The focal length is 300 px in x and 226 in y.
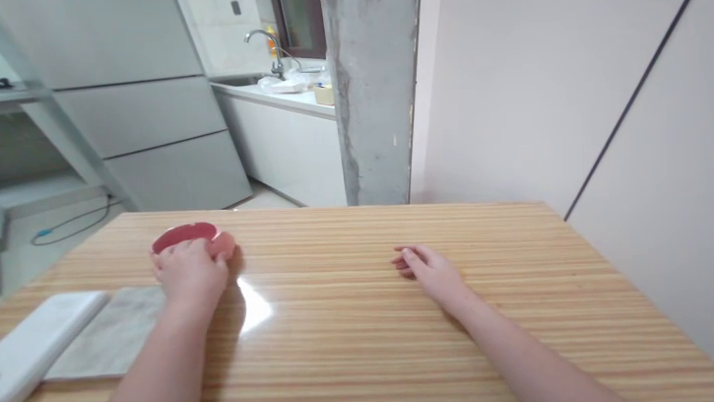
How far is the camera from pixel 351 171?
956mm

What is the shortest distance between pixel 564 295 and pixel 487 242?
0.139 m

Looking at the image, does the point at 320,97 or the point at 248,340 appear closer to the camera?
the point at 248,340

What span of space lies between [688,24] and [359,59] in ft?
1.765

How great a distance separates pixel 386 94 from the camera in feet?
2.156

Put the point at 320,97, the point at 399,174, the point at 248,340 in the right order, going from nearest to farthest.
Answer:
the point at 248,340
the point at 399,174
the point at 320,97

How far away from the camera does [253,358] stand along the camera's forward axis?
38.0 cm

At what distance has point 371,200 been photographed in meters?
0.978

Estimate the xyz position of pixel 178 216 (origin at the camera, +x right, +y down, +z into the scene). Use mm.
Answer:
(-366, 40, 660)

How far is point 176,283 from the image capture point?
0.400 metres

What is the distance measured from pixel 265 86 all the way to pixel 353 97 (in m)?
0.671

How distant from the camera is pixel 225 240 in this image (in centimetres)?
49.8

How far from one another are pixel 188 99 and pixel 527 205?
143.0 centimetres

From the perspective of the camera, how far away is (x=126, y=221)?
0.646m

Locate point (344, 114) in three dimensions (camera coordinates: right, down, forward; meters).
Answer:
(-0.033, -0.314, 0.808)

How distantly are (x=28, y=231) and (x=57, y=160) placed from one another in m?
1.862

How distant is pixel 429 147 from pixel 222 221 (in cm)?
52.2

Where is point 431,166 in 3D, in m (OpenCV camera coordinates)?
(0.200, -0.125, 0.791)

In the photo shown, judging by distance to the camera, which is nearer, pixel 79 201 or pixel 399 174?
pixel 399 174

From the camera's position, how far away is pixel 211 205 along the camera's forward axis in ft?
5.533

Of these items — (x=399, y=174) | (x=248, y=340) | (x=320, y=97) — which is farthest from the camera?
(x=320, y=97)

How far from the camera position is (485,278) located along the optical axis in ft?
1.453

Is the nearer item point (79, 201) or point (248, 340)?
point (248, 340)
